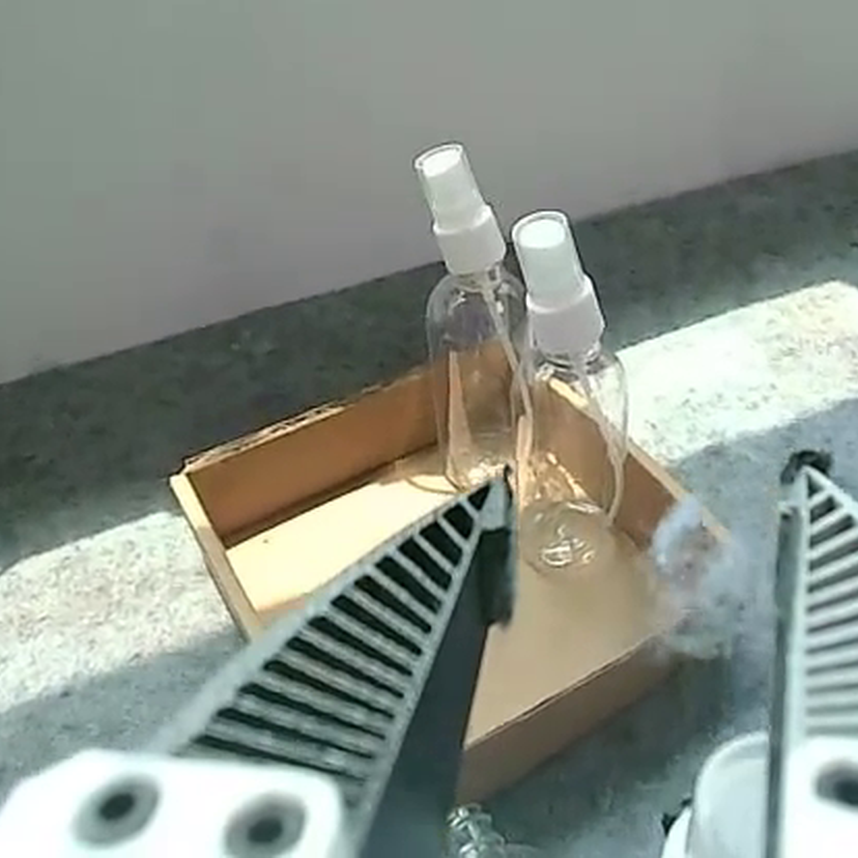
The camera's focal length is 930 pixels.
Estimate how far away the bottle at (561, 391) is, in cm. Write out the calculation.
True span ≈ 3.4 cm
Opposite edges: (525, 392), (624, 390)
Span in pixels = √((624 − 525)² + (392 − 390)²) = 99 px
Depth = focal length × true span / span in pixels = 930 × 3.4 / 99 = 31.9 cm
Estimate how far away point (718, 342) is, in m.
0.473
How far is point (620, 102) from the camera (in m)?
0.527
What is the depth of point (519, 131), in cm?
50.6
